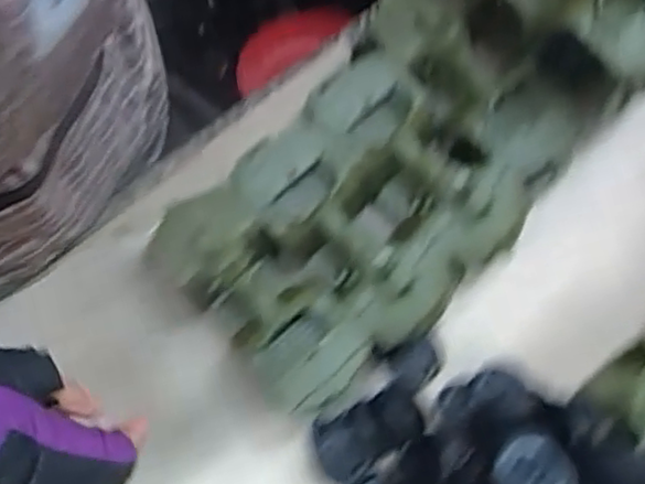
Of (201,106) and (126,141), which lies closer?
(126,141)

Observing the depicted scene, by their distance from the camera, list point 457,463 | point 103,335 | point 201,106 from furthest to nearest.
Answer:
1. point 201,106
2. point 103,335
3. point 457,463

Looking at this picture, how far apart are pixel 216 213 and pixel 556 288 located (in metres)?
0.29

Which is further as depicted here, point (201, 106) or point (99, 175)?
point (201, 106)

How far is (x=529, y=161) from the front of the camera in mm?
575

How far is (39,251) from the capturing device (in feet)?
1.71

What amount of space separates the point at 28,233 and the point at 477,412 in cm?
35.1

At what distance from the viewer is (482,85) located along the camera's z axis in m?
0.58

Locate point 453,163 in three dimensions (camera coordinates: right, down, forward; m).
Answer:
(0.093, -0.056, 0.556)

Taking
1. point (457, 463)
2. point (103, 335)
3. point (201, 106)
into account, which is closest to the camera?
point (457, 463)

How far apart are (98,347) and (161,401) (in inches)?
2.64

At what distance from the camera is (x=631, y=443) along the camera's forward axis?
0.55m

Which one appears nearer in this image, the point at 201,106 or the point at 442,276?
the point at 442,276

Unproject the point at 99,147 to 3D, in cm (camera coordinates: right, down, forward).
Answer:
(-15.8, -6.7, 51.1)

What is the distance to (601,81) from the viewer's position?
0.56 m

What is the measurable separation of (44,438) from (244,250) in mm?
208

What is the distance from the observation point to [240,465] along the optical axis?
1.814ft

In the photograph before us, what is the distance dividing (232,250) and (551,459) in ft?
0.83

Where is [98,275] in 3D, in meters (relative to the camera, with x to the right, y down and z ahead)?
(-0.183, 0.027, 0.582)

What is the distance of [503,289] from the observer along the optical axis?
645mm

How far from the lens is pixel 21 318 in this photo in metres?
0.57

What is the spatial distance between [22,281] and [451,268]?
1.091 ft

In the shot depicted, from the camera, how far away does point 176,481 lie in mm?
555
